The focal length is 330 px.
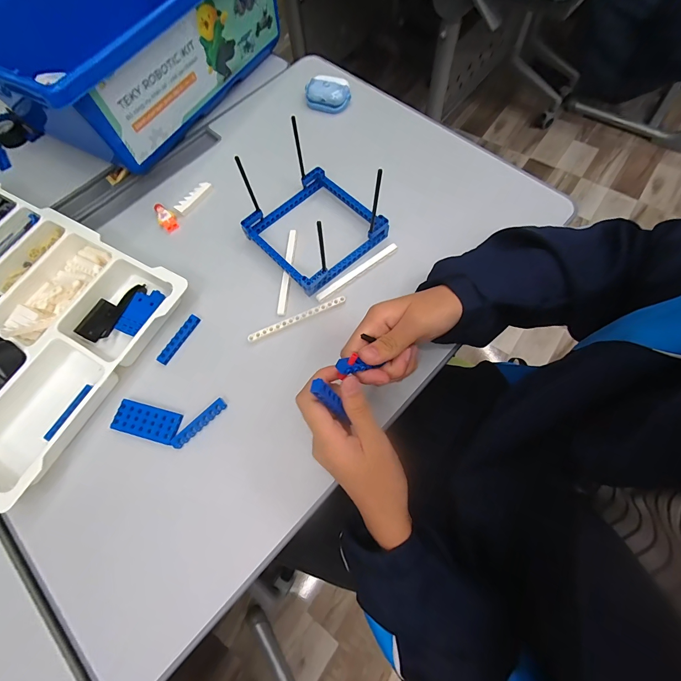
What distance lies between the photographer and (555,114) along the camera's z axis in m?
1.31

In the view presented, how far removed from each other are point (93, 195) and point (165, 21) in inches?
9.41

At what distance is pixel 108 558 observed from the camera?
12.70 inches

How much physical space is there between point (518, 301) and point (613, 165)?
1437 millimetres

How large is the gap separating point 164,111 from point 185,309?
279 millimetres

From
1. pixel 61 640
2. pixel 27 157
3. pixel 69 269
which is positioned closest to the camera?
pixel 61 640

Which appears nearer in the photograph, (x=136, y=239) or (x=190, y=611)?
(x=190, y=611)

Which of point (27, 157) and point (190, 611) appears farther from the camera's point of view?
point (27, 157)

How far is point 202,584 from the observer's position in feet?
1.08

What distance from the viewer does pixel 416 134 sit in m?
0.47

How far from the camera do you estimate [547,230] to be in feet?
1.21

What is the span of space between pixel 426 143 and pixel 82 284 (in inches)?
19.11

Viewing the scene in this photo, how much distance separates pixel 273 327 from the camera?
0.37 metres

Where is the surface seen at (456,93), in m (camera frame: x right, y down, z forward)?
(0.382, -0.815, 1.070)

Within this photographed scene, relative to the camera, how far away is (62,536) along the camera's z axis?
316 mm

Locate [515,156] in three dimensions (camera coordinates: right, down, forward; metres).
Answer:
(0.697, -0.733, 1.294)

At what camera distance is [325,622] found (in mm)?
775

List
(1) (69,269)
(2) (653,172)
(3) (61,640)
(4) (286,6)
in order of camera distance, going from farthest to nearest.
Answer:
(2) (653,172) > (4) (286,6) > (1) (69,269) > (3) (61,640)

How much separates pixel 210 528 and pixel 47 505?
15.6 centimetres

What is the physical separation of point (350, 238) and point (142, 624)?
1.449 feet

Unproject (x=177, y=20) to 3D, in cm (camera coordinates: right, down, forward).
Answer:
(-20.0, -39.2, 39.8)

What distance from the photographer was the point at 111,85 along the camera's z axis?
1.216 feet

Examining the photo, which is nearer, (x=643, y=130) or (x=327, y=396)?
(x=327, y=396)
